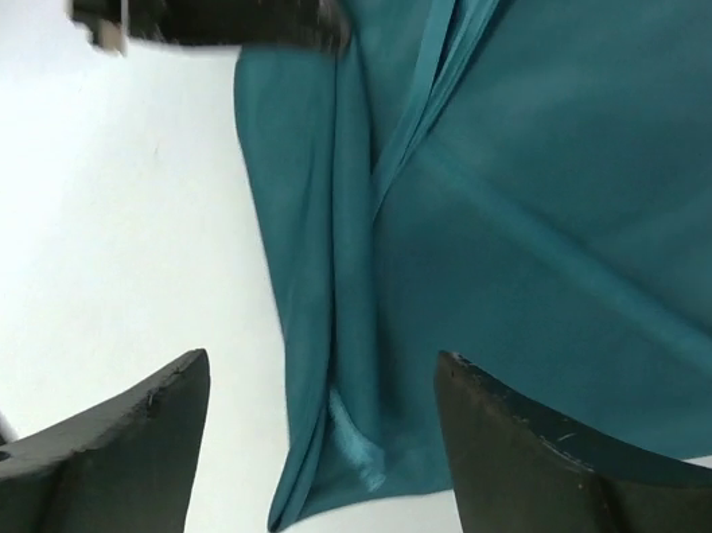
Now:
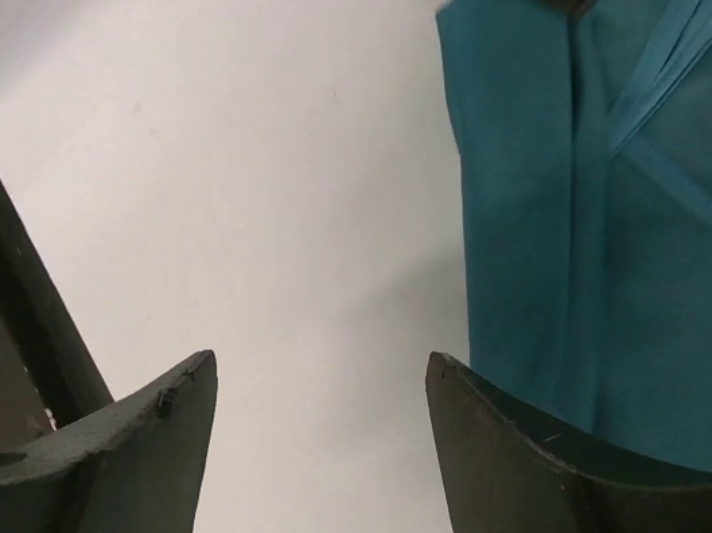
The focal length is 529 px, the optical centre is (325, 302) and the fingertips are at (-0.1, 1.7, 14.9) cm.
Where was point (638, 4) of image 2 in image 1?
[401, 27]
